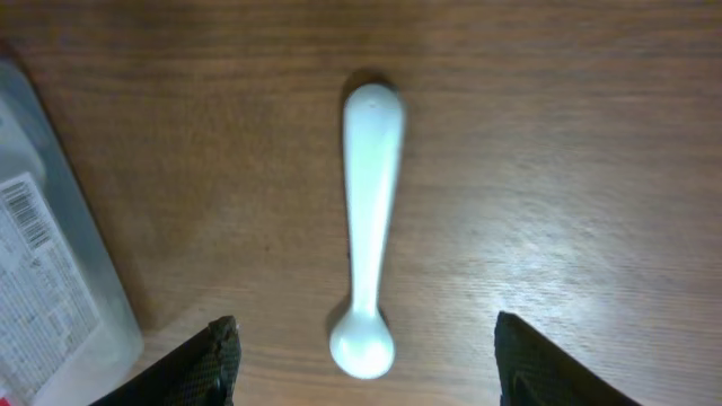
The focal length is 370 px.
Is nudging the barcode to the left in the camera frame the way to close the gap between it and the gripper?
Options: no | yes
no

If something struck the barcode on its left as seen in the photo, would the barcode move toward the edge or the middle of the frame?
Options: the edge | the middle
the middle

